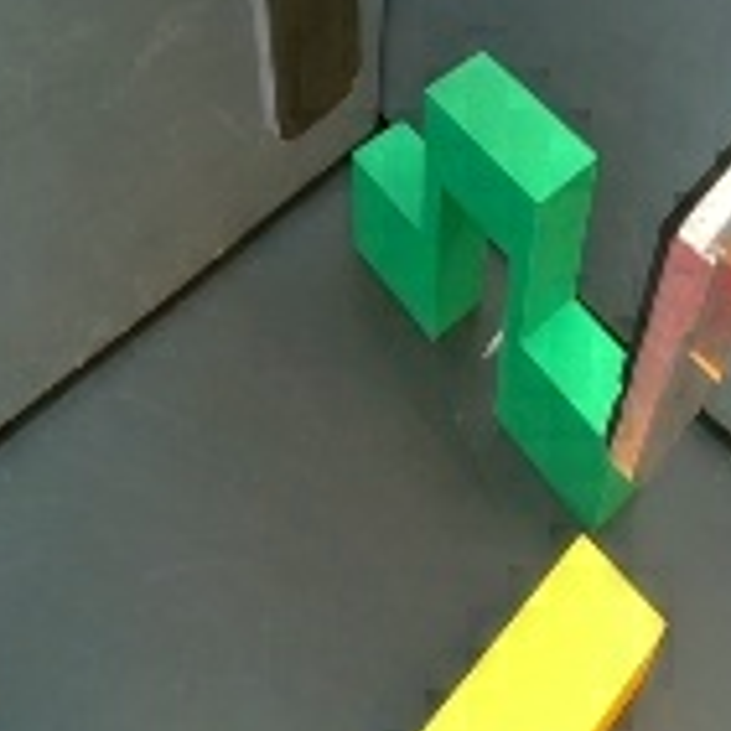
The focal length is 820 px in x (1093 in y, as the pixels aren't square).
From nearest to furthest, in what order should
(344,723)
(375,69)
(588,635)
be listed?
(588,635) < (344,723) < (375,69)

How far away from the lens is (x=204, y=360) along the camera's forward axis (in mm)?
374

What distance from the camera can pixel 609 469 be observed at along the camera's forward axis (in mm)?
299

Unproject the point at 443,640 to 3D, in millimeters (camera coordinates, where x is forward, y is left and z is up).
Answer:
(305, -30, -78)

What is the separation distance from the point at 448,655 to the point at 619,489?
85mm

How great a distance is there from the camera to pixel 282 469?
1.131ft

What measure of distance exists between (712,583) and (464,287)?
0.143 m

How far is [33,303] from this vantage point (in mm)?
357

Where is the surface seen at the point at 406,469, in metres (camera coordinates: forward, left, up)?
(0.343, -0.018, -0.033)

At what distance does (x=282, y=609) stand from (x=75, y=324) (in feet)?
0.466

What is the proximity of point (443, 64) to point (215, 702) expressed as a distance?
260mm

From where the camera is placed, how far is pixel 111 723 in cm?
29.4

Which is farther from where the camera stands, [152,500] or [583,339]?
[152,500]

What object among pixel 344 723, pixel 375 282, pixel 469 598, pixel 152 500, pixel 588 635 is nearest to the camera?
pixel 588 635

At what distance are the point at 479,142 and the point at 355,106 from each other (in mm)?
153

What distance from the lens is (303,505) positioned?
0.336 metres

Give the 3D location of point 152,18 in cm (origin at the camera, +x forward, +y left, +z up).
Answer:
(34.9, 8.9, 10.9)

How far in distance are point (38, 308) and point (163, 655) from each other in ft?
0.431

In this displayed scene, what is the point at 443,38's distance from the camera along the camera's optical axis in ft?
1.356

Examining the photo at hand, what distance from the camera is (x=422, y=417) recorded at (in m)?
0.356

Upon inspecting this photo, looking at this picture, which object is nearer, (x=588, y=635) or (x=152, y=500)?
(x=588, y=635)

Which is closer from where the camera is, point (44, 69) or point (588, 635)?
point (588, 635)

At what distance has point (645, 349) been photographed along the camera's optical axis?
4.79 inches
